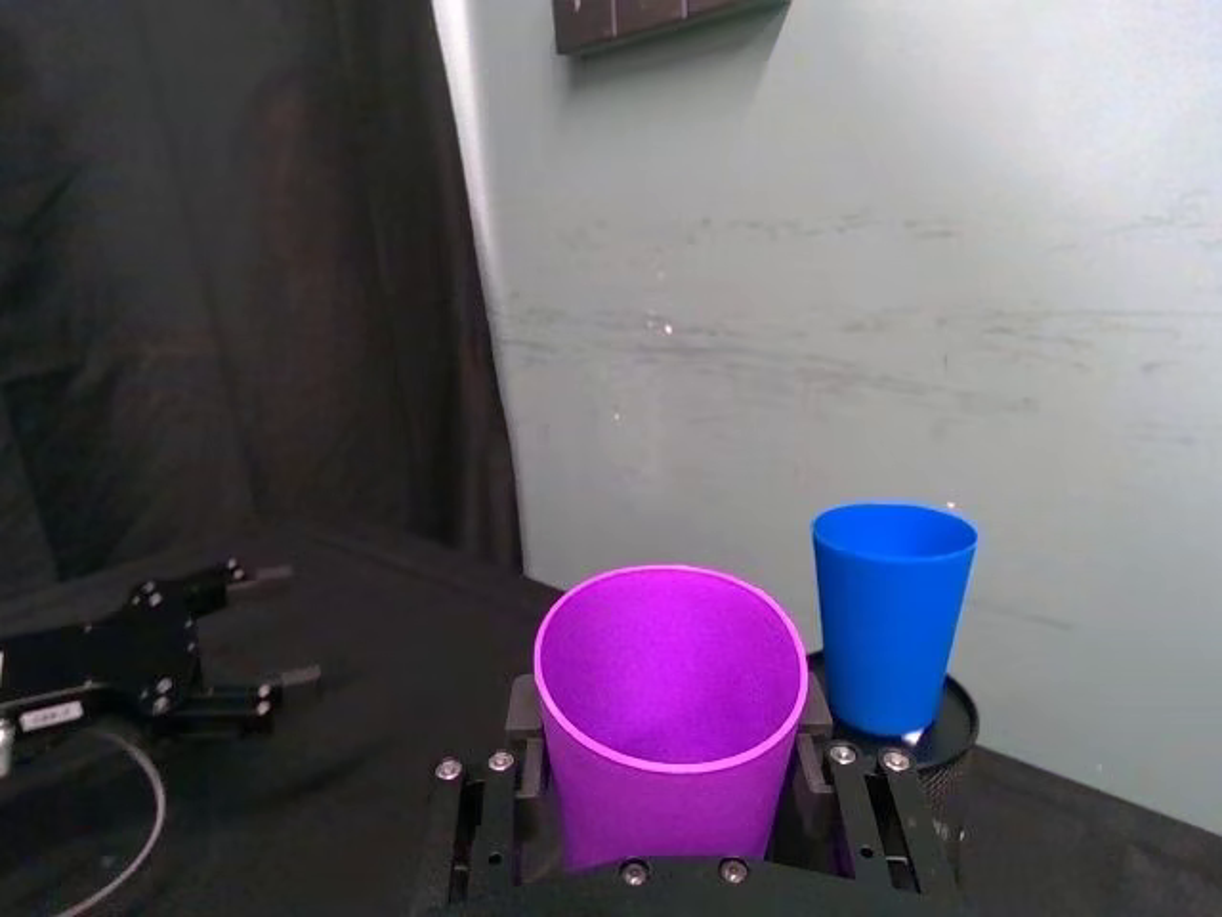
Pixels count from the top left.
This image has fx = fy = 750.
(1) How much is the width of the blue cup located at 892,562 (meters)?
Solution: 0.051 m
